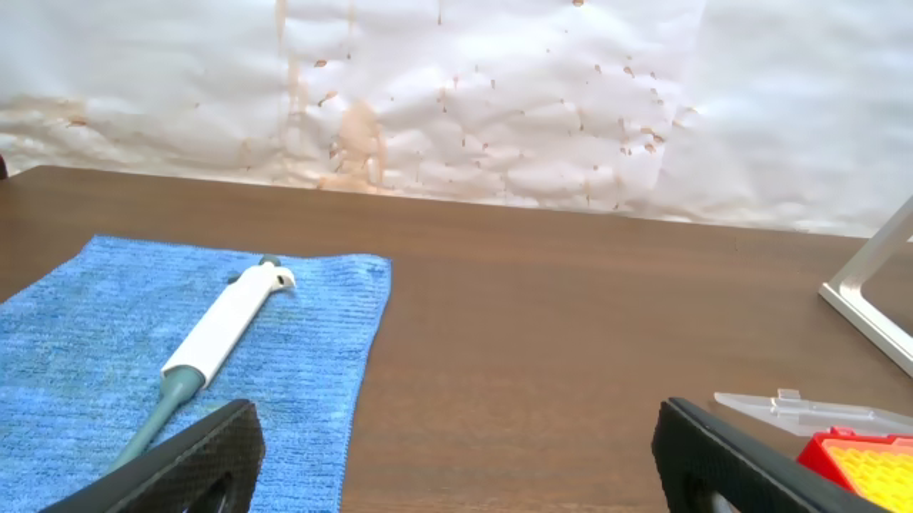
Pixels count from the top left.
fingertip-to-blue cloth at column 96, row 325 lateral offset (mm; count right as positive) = -284
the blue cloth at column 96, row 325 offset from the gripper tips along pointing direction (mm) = 203
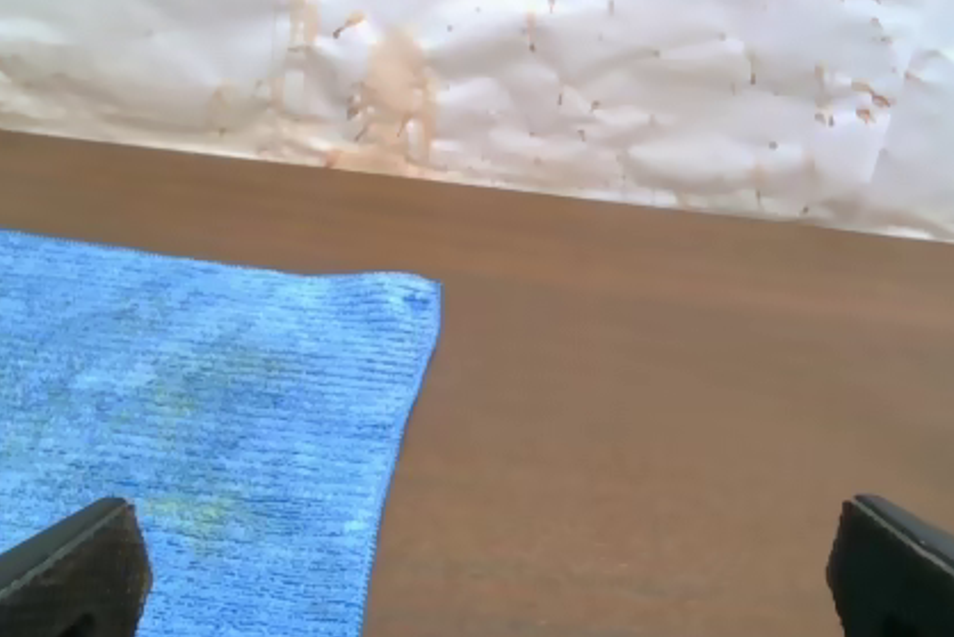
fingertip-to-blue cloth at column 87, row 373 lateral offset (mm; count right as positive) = -209
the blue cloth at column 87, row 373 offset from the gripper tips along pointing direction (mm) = 227
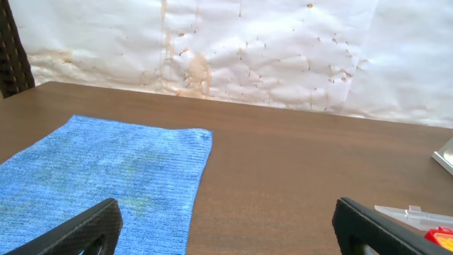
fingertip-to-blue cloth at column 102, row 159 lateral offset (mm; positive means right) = -209
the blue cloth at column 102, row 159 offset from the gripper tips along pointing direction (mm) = 227
